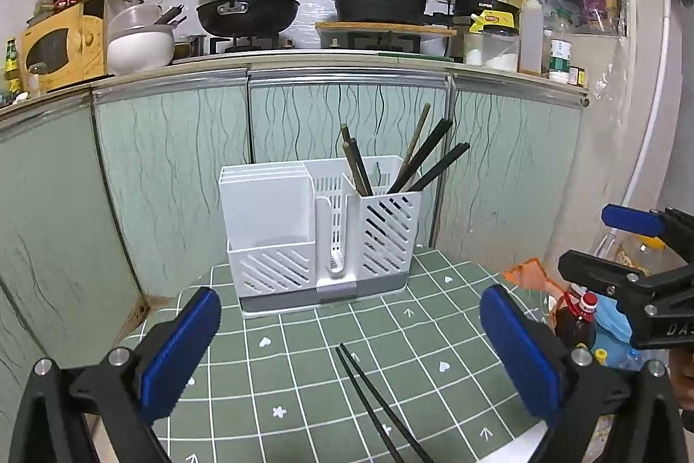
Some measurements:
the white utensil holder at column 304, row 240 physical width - 24.0 centimetres.
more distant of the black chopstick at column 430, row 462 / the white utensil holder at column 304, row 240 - The white utensil holder.
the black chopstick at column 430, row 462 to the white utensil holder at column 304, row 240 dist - 28.6 centimetres.
